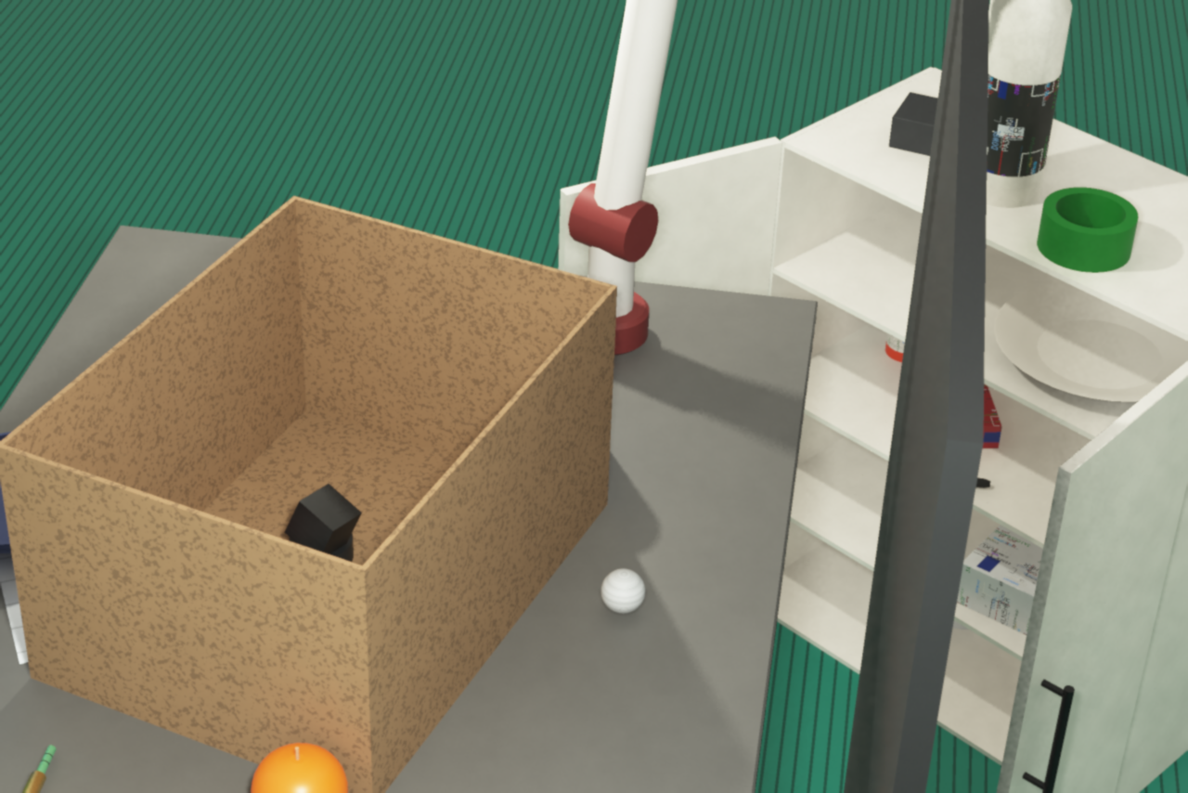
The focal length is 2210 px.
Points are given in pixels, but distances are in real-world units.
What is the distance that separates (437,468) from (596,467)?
0.525 ft

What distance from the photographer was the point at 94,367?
1644mm

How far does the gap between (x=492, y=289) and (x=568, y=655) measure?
30.9 centimetres

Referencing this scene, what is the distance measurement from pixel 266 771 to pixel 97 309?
711mm

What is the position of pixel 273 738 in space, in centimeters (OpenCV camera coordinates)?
(-23.2, 24.7, 159.6)

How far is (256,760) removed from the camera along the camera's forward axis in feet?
5.307

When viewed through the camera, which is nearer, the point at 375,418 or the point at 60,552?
the point at 60,552

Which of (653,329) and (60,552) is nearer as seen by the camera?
(60,552)

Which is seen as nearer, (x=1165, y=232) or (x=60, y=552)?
(x=60, y=552)

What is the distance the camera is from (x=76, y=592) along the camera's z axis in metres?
1.607

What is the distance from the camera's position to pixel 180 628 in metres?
1.576

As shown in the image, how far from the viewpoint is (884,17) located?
4558mm

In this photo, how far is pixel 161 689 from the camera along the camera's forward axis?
1.623 meters

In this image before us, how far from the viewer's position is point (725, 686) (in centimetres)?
170.4

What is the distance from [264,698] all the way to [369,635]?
4.96 inches

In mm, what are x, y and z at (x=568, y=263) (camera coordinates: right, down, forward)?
(-30, -154, 2557)

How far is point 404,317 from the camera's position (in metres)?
1.871
